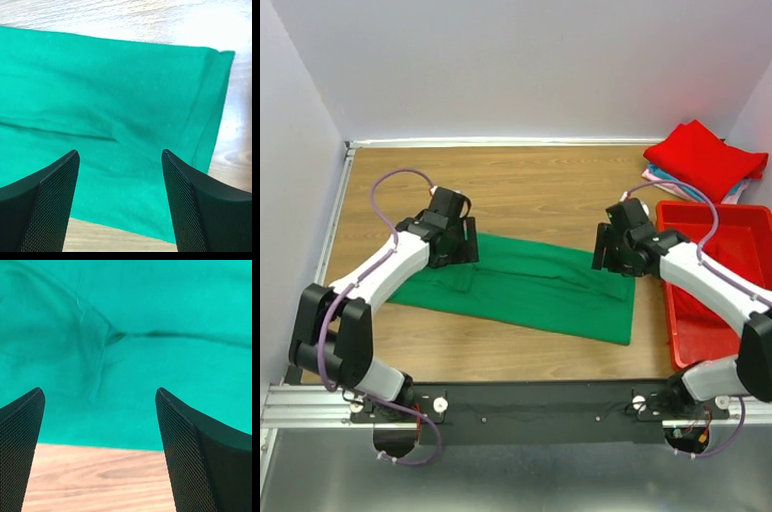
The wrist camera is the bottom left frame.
Distance the end effector must still advance to come level with the green cloth near (171, 289)? [metres] Round it. Return JSON.
=> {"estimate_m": 0.10}
Check: the green cloth near (171, 289) lies to the left of the end effector? Return JSON.
=> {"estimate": false}
